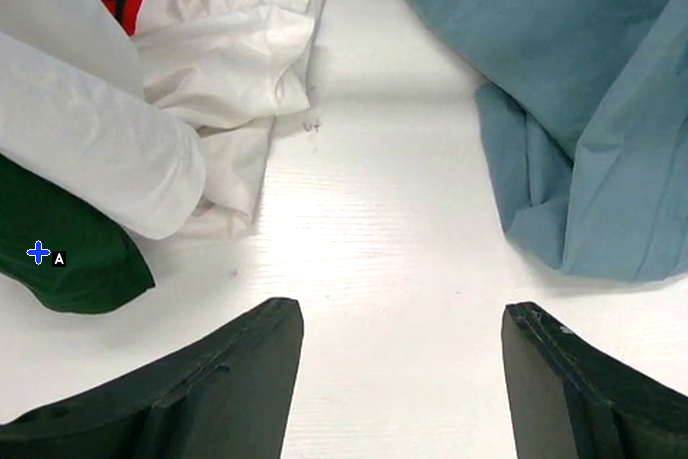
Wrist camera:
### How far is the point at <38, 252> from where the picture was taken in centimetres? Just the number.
29.9

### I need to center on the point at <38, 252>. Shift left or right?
left

